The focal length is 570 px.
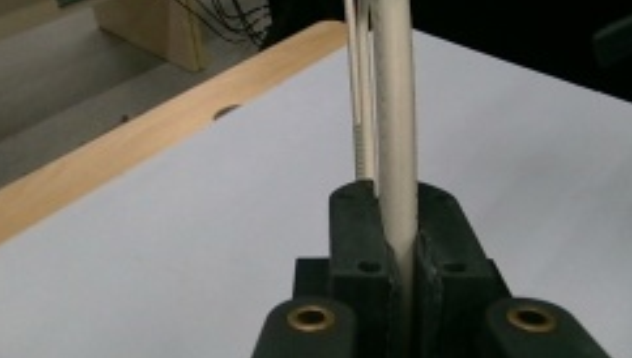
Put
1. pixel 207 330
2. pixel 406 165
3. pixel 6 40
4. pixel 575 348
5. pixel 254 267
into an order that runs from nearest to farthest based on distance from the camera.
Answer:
1. pixel 575 348
2. pixel 406 165
3. pixel 207 330
4. pixel 254 267
5. pixel 6 40

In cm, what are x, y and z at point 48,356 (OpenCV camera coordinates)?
(-17.3, 11.5, 36.6)

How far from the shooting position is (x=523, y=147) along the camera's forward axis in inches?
20.25

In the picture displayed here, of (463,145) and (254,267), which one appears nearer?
(254,267)

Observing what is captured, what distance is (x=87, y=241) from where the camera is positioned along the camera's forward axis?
0.444 metres

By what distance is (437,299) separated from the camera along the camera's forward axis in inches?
3.07

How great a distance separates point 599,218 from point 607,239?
0.022 meters

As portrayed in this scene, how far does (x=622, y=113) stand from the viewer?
547 millimetres

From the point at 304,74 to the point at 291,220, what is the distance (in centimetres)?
22.8

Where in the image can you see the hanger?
(395, 145)

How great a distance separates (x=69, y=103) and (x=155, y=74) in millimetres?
280

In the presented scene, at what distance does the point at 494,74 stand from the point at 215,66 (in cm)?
139.6

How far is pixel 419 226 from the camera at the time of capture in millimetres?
93

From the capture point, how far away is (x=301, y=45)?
71.6cm

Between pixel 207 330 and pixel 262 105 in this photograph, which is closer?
pixel 207 330

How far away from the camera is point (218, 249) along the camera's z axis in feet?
1.425

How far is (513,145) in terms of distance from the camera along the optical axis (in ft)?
1.698

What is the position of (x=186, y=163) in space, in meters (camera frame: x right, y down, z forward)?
(-0.117, -0.014, 0.516)
